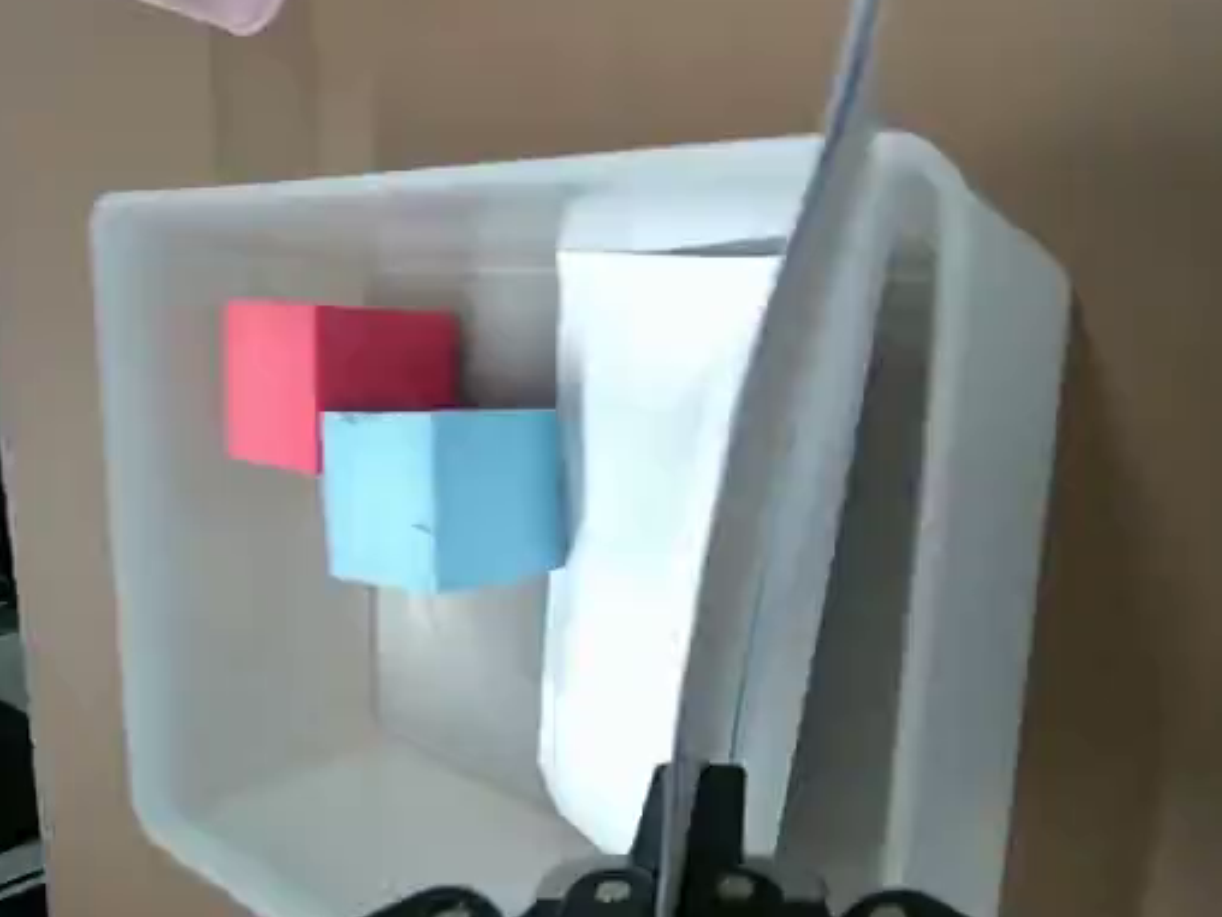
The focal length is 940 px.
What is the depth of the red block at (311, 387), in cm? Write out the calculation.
Actual span ~ 8.5 cm
Edge pixels: (229, 387), (460, 387)
Span in pixels = 460 - 229 = 231 px
Distance = focal length * actual span / span in pixels = 940 * 8.5 / 231 = 34.6 cm
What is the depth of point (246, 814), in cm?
37.2
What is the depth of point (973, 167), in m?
0.251
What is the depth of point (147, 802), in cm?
36.1
